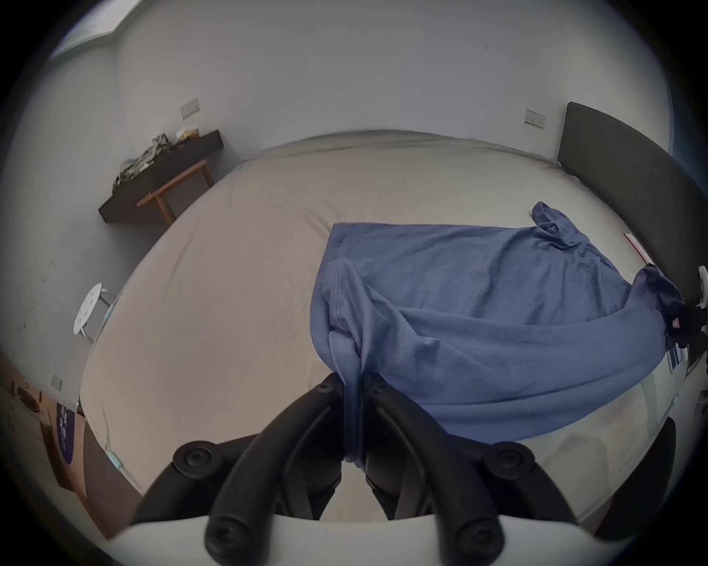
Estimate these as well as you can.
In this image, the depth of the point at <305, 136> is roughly 1.017 m.
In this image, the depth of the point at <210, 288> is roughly 0.310 m.
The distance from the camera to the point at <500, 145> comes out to 0.883 m.
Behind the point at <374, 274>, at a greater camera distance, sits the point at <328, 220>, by 0.116 m.
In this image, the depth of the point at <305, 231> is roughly 0.383 m.
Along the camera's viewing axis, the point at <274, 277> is 0.312 m out.
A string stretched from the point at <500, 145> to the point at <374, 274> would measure 1.341 m.
